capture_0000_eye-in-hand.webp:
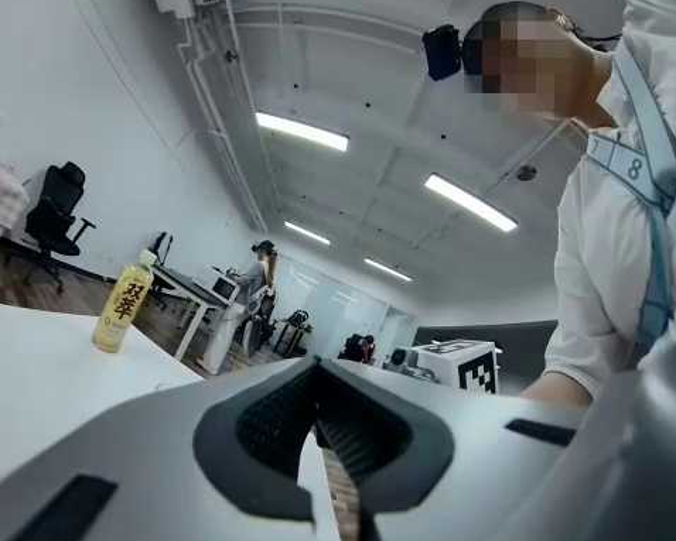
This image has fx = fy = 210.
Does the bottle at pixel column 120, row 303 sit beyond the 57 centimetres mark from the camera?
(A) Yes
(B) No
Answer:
B
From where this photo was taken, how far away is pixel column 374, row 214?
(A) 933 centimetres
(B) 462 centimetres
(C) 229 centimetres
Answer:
B
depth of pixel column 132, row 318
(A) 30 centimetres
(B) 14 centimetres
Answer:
A
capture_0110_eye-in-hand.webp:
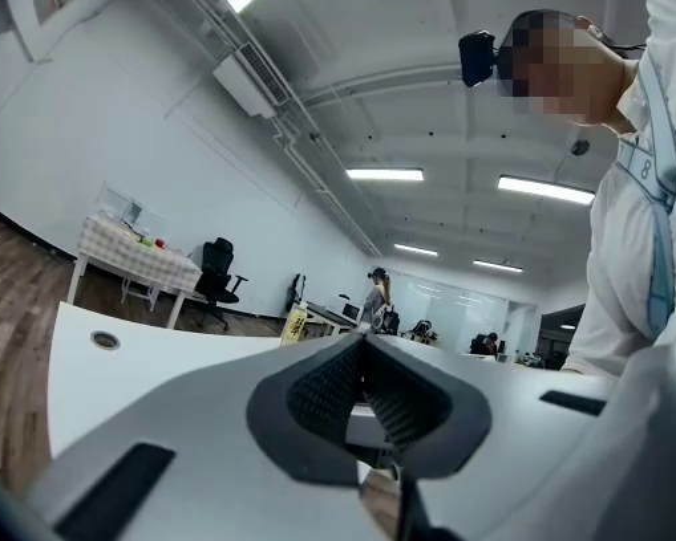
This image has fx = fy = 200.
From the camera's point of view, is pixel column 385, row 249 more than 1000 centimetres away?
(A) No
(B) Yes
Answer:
A
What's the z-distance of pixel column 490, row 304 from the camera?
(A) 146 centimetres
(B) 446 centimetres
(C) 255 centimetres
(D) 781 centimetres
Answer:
B
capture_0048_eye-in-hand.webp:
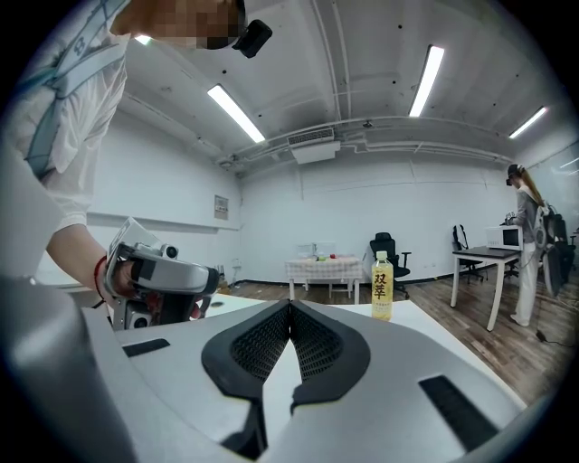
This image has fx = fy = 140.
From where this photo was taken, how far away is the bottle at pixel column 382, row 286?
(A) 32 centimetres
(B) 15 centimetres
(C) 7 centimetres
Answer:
A
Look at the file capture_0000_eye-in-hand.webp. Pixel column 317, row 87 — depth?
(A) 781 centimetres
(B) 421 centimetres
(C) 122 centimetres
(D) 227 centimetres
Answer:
D
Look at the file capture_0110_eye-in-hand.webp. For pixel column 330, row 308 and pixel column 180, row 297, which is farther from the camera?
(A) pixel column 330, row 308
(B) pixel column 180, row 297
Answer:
A
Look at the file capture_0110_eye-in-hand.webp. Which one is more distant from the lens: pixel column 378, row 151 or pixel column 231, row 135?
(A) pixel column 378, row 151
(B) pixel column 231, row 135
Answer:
A
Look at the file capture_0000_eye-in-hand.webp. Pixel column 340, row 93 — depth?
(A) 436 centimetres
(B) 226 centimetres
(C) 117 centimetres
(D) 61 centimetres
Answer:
B
